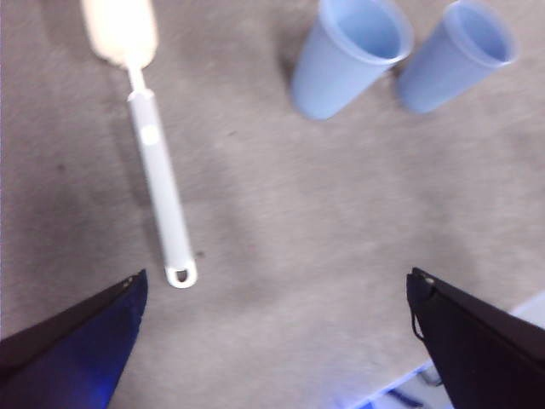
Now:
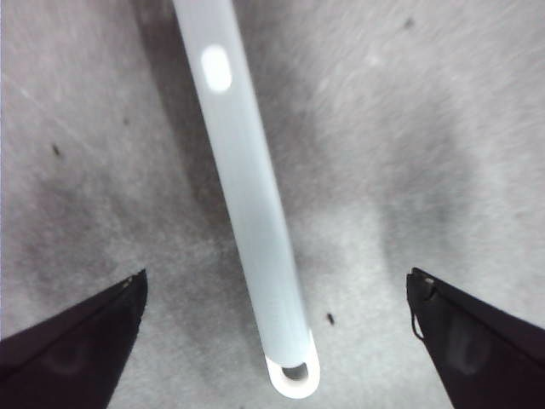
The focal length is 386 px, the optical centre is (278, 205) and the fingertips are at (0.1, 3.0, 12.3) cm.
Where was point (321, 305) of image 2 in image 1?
[197, 247]
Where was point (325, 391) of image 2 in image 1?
[198, 291]
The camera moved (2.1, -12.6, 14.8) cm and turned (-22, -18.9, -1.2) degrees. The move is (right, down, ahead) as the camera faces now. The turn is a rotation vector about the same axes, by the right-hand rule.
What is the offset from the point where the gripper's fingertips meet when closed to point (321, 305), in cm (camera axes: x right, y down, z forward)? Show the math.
Same point in image 1: (197, 247)
Lens distortion: small
Without the rotation = (197, 247) rotated by (22, 18.9, 1.2) degrees = (328, 95)
Shift in y = 95 - 305 = -210 px
Pixels from centre = 95 - 205 = -110 px
Depth = (focal length · move down - pixels from centre · move ahead) / shift = (386 · (-12.6) - (-110) · 14.8) / (-210) = (-4863.6 - (-1628)) / (-210) = -3235.6 / (-210) = 15.4 cm
Right of the camera = (x - centre x) · depth / focal length = (321 - 278) · 15.4 / 386 = 1.7 cm
Down from the camera = (y - centre y) · depth / focal length = (305 - 205) · 15.4 / 386 = 4.0 cm
Offset = (right, down, depth) - fingertips = (1.7, 4.0, 15.4) - (0.1, 3.0, 12.3) = (1.6, 1.0, 3.1) cm
Would the fingertips close on that exact spot? no
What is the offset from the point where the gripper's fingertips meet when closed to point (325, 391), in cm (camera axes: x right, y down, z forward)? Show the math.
Same point in image 1: (198, 291)
Lens distortion: small
Without the rotation = (198, 291) rotated by (22, 18.9, 1.2) degrees = (328, 139)
Shift in y = 139 - 391 = -252 px
Pixels from centre = 139 - 205 = -66 px
Depth = (focal length · move down - pixels from centre · move ahead) / shift = (386 · (-12.6) - (-66) · 14.8) / (-252) = (-4863.6 - (-976.8)) / (-252) = -3886.8 / (-252) = 15.4 cm
Right of the camera = (x - centre x) · depth / focal length = (325 - 278) · 15.4 / 386 = 1.9 cm
Down from the camera = (y - centre y) · depth / focal length = (391 - 205) · 15.4 / 386 = 7.4 cm
Offset = (right, down, depth) - fingertips = (1.9, 7.4, 15.4) - (0.1, 3.0, 12.3) = (1.8, 4.4, 3.1) cm
Would the fingertips close on that exact spot? no
